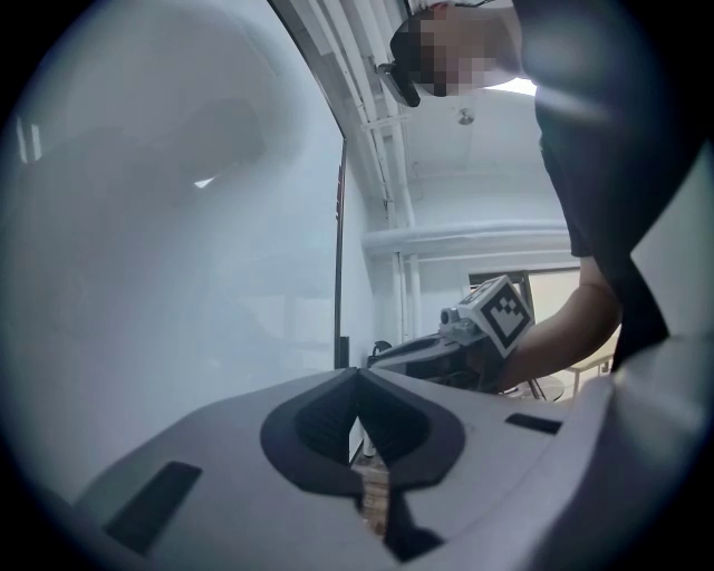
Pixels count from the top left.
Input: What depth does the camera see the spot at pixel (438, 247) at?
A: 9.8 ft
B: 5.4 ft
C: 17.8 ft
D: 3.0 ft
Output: B
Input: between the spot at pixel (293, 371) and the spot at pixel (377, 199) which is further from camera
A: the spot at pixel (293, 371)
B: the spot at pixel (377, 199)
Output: B
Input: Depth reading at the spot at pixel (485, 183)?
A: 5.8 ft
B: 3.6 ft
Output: A
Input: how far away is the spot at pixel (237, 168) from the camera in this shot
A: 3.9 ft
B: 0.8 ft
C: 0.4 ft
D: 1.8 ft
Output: C
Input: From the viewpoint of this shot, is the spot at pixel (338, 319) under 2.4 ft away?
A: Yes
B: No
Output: A
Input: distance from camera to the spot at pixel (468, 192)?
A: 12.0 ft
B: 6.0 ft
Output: B
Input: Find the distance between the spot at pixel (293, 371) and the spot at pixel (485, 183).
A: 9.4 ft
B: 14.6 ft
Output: A
